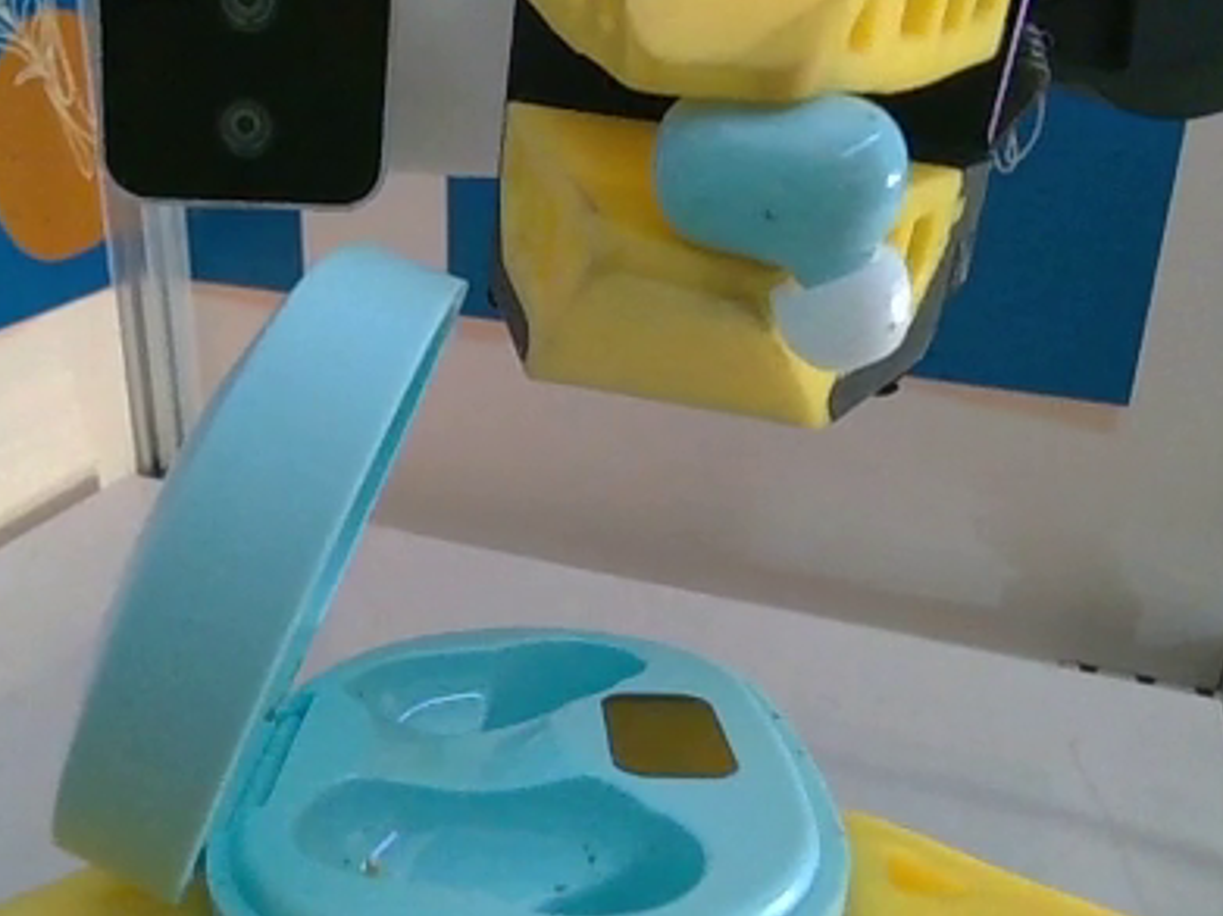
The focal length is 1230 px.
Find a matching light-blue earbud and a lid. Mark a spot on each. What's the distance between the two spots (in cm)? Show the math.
Matching light-blue earbud: pixel (786, 186), depth ~ 9.8 cm
Lid: pixel (245, 545), depth ~ 6.8 cm
Difference in the image plane ~ 4.5 cm
Depth difference = 9.8 - 6.8 = 3.0 cm
Distance = sqrt(difference in the image plane**2 + depth difference**2) = sqrt(4.5**2 + 3.0**2) = 5.4 cm
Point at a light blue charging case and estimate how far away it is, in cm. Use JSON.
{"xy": [530, 870], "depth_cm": 7.6}
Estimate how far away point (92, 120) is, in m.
0.844
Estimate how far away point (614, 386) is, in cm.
12.0
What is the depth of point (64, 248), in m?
0.837
